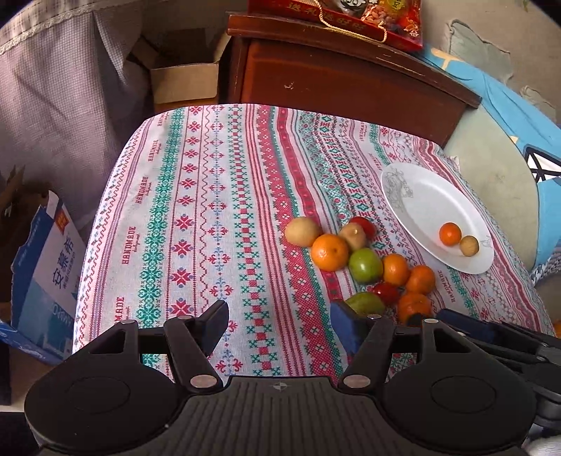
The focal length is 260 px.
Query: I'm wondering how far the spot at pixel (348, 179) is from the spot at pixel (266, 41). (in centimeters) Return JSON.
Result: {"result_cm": 21.4}
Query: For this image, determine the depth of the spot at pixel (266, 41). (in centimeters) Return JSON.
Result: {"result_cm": 26.5}
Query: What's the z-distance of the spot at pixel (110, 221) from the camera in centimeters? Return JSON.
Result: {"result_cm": 20.9}
